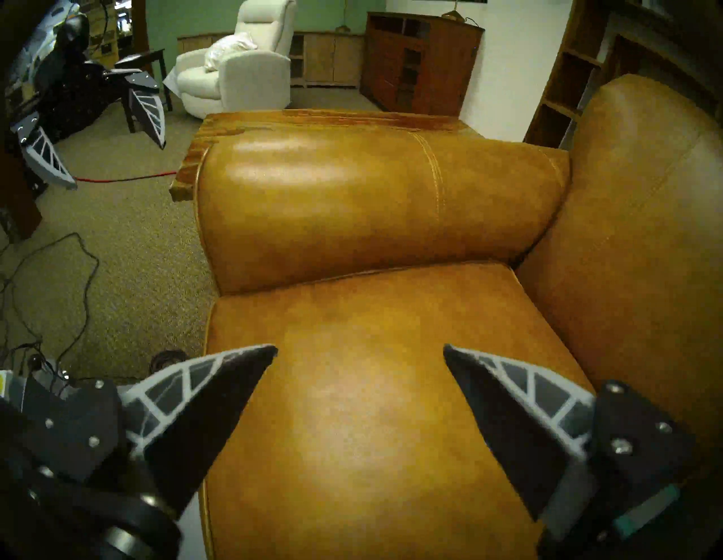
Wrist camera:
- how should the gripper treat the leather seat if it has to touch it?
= press lightly and keep the pointed finger tips from dragging, so the leather doesn't get scratched.
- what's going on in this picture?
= a robot's gripper is open over a tan leather seat in a carpeted room, with a pale recliner and wooden cabinets in the background.
- Which is nearer to the camera, would you say: point [353, 51] or the tan leather sofa at [372, 391]?
= tan leather sofa at [372, 391]
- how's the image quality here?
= a bit soft, with dark corners
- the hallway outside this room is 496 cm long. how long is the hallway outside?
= the hallway is 496 cm long.
- Estimate the camera's range to point [564, 124]. [meters] Just the number.
= 1.24
- Give the depth of point [100, 248] relative to the camera. [meters] Just the number.
= 1.15
